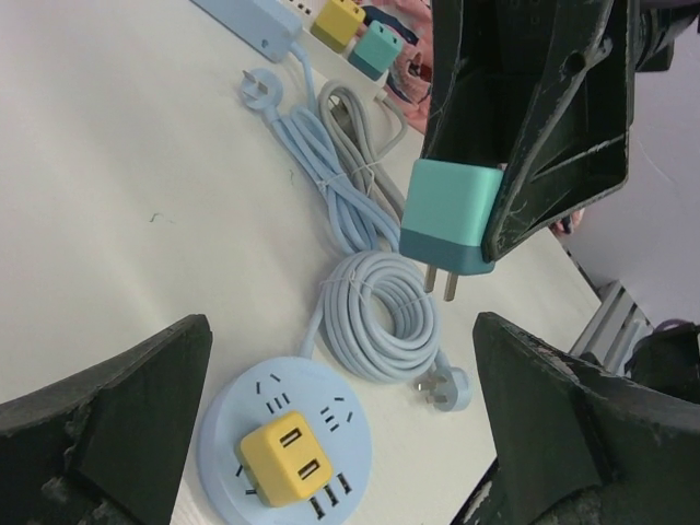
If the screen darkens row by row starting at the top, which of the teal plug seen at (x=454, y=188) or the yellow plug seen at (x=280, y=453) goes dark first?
the teal plug

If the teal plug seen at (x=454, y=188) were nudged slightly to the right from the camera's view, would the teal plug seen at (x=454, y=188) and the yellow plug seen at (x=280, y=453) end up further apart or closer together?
further apart

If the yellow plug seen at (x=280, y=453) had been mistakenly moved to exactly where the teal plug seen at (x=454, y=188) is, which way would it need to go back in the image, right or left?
left

